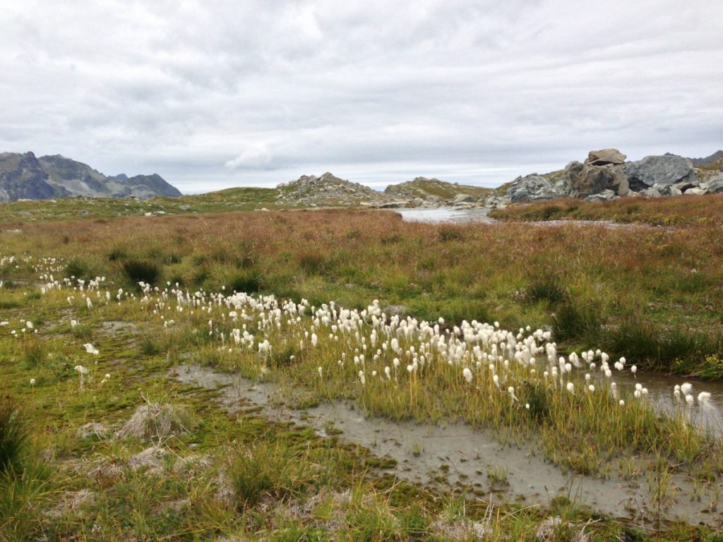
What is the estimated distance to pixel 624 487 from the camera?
3543mm

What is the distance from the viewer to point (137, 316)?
31.3 feet

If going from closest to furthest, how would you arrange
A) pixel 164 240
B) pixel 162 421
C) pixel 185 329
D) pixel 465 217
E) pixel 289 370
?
pixel 162 421
pixel 289 370
pixel 185 329
pixel 164 240
pixel 465 217

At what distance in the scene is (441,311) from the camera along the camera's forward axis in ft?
30.0

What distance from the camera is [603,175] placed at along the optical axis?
45062mm

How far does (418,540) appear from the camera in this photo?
115 inches

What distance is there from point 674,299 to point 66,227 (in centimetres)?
3341

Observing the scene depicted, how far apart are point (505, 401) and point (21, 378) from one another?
21.1 ft

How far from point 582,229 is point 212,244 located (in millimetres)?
13451

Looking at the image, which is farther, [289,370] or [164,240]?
[164,240]

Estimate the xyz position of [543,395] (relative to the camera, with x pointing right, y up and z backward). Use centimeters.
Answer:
(198, -136, -484)

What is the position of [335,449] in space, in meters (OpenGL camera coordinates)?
(-0.25, -1.69, -4.21)

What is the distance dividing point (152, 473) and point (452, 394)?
10.7 feet

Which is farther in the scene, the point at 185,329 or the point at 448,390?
the point at 185,329

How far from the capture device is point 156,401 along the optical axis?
500 cm

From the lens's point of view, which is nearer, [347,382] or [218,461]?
[218,461]

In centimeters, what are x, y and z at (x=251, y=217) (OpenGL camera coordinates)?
(-889, 434, -3581)

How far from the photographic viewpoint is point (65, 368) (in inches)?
257

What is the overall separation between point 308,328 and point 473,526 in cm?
541

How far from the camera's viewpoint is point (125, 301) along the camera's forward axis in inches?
422

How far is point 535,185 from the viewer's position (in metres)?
62.0

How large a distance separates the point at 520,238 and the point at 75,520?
14.2 metres

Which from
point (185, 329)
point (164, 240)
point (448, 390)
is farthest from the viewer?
point (164, 240)
